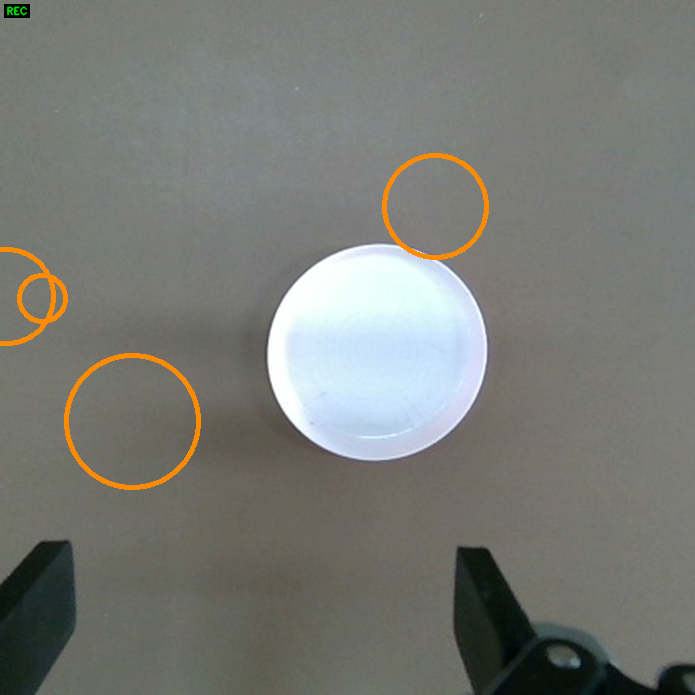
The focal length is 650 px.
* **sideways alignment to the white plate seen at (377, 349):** right by 70 mm
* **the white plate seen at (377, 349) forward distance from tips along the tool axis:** 399 mm
